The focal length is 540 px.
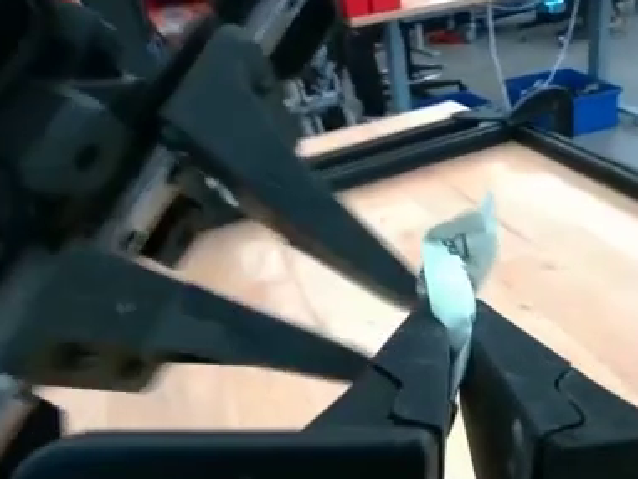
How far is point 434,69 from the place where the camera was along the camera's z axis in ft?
10.394

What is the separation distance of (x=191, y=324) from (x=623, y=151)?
2.611m

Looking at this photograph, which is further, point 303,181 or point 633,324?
point 633,324

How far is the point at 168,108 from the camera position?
122mm

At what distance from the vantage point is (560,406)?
0.199ft

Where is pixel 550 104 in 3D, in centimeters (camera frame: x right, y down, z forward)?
(26.5, -15.4, 58.8)

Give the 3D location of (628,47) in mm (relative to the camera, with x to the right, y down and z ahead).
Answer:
(2198, -1366, 3552)

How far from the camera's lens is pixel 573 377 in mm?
68

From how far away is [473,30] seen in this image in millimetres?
3616

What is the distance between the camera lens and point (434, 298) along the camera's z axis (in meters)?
0.099

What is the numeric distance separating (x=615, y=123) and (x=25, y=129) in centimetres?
291.6

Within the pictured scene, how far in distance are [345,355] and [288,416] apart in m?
0.218

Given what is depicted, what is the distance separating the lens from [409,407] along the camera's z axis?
0.206 ft

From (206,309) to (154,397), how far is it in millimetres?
267

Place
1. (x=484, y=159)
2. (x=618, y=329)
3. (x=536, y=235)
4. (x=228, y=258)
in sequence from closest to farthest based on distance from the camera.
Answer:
(x=618, y=329), (x=536, y=235), (x=228, y=258), (x=484, y=159)

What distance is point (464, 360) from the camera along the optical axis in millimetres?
86

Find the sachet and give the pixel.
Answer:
(456, 263)

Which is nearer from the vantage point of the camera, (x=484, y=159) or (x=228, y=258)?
(x=228, y=258)
